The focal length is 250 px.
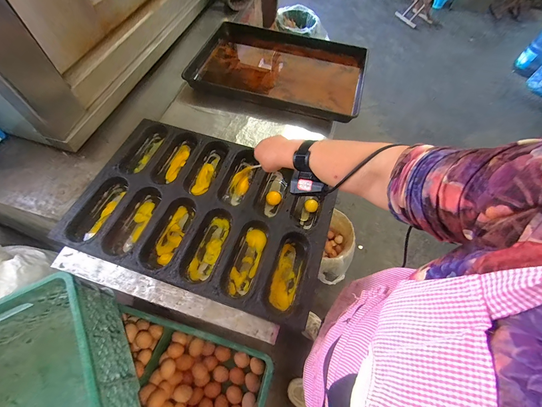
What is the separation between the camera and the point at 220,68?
3.136ft

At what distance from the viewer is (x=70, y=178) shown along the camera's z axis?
2.379 feet

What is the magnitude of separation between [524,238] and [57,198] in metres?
0.931

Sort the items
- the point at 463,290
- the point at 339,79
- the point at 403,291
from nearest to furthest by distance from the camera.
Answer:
the point at 463,290 < the point at 403,291 < the point at 339,79

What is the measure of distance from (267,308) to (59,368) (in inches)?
22.19

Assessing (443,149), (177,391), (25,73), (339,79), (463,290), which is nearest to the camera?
(463,290)

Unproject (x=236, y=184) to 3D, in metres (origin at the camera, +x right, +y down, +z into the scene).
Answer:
(-0.093, -0.052, 0.671)

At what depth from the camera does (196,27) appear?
1.192 m

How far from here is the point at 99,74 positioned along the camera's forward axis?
2.561 feet

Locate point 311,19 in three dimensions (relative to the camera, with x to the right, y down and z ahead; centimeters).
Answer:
(30.2, -139.3, 190.4)

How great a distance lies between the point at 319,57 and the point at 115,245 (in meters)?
0.988

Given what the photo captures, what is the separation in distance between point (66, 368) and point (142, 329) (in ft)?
0.590

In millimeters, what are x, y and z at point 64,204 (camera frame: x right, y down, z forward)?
(-564, 2, 684)

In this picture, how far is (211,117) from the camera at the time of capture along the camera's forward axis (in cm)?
83.1

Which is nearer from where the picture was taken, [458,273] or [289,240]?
[458,273]

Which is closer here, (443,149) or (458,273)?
(458,273)

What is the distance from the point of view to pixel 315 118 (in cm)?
84.5

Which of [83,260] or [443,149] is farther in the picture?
[83,260]

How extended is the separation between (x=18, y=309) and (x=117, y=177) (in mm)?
366

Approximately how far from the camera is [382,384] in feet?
0.775

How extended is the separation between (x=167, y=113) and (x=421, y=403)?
91.2cm

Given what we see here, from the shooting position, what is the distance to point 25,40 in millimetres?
571

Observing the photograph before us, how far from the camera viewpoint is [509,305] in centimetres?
18.1
